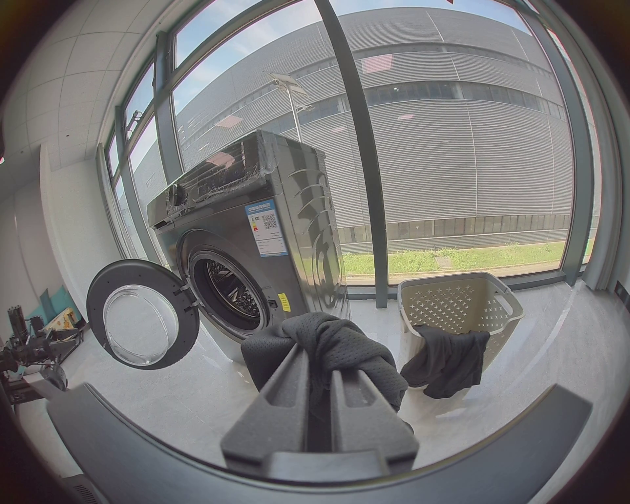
i need the depth for the spot at pixel 210,244
Use centimetres. Roughly is fine.
42cm.
How far off is the spot at pixel 404,109 from whoever took this picture? Use centimetres. Roughly is fine.
61cm.
Let me know whether the spot at pixel 432,346 is farther from the camera than 10cm. Reply YES or NO.
YES.
Check which of the spot at pixel 377,190 and the spot at pixel 379,249 is farther from the camera.
The spot at pixel 379,249.
Give me the range from the camera to the spot at pixel 450,129. Use centimetres. Roughly is fine.
57cm.
